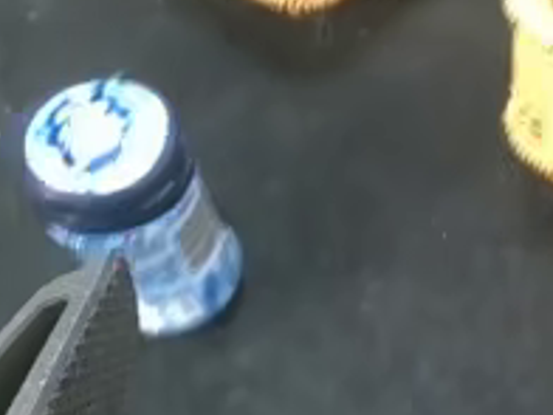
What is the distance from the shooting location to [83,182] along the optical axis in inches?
10.65

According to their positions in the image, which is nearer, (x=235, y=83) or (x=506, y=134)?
(x=506, y=134)

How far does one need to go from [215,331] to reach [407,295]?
69 mm

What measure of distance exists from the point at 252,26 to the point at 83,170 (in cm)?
15.4

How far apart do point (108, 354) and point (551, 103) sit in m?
0.229

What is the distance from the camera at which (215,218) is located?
315 mm

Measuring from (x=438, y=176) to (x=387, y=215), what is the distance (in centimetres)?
2.5

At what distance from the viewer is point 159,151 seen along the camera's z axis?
10.91 inches

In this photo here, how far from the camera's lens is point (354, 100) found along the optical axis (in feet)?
1.219

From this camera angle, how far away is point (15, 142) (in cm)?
39.5

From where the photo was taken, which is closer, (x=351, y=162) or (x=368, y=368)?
(x=368, y=368)

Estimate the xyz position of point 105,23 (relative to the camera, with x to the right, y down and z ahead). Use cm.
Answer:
(-7.2, -7.7, 42.3)

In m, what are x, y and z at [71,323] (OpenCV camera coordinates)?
(-0.023, 0.014, 0.110)

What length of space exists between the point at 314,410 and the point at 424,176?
10.0cm

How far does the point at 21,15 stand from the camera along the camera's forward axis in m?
0.438

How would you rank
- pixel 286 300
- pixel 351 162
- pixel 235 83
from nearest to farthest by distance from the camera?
pixel 286 300, pixel 351 162, pixel 235 83

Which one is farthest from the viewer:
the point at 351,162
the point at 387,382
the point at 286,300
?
the point at 351,162

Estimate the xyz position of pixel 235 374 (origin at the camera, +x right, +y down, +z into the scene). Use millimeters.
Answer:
(-14, 57, 314)

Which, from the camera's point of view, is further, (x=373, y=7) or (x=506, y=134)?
(x=373, y=7)

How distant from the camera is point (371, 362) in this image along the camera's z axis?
1.007ft

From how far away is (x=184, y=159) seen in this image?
0.951 ft

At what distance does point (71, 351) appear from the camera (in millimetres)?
107

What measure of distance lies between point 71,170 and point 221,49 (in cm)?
14.4
